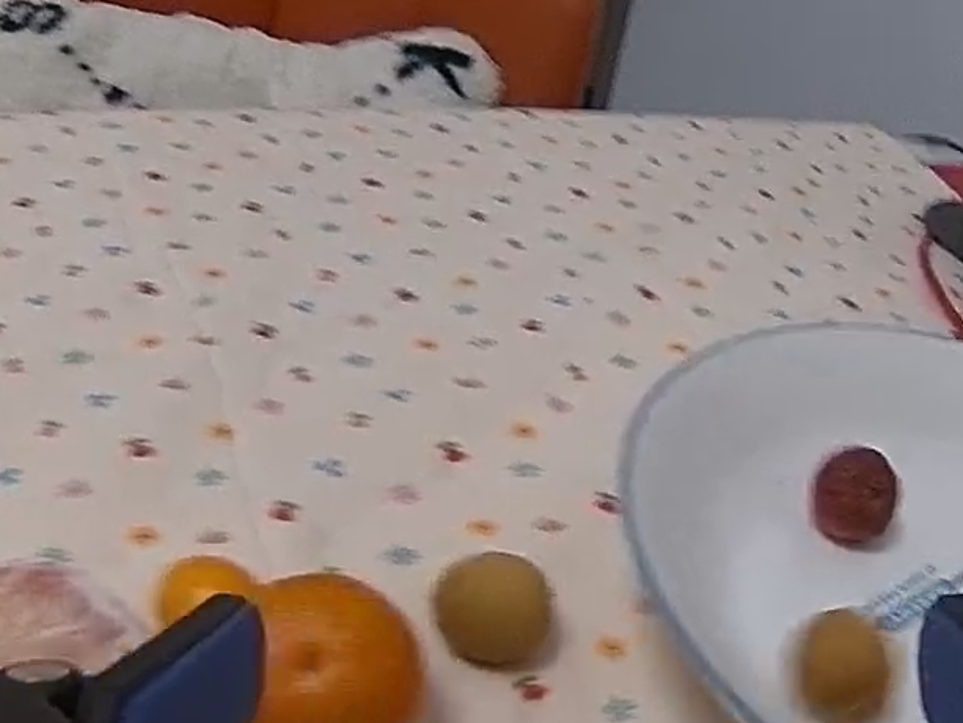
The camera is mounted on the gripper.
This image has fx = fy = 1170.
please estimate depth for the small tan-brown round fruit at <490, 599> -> 25.6 centimeters
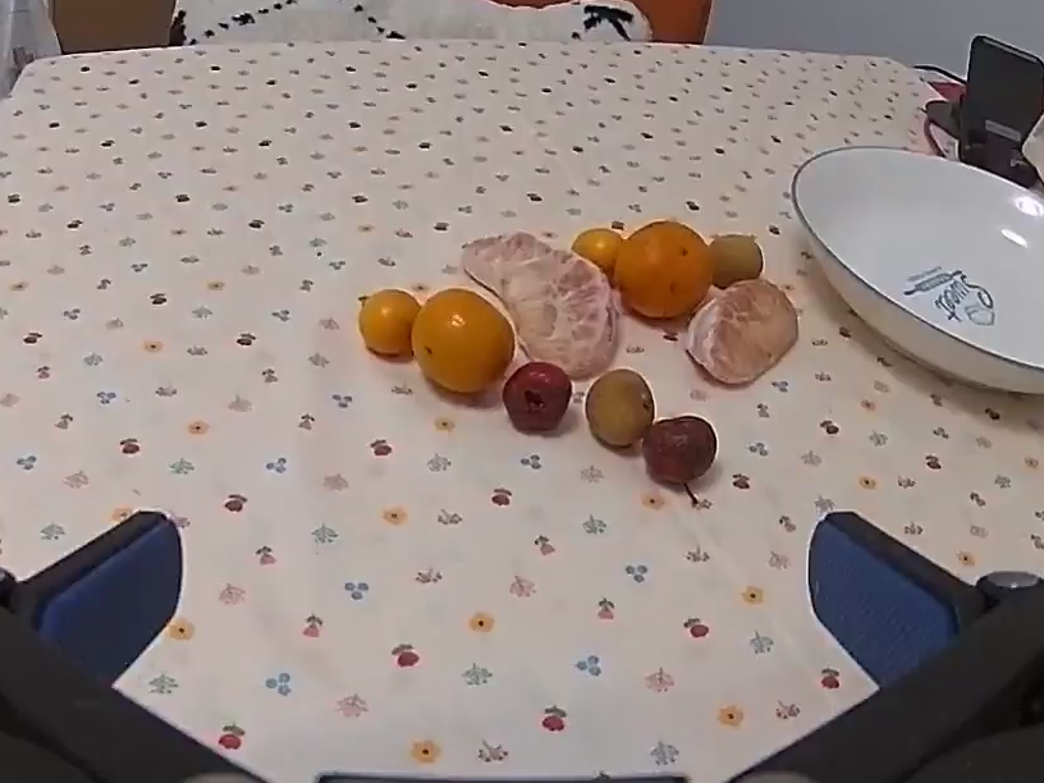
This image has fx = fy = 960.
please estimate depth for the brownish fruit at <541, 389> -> 33.9 centimeters
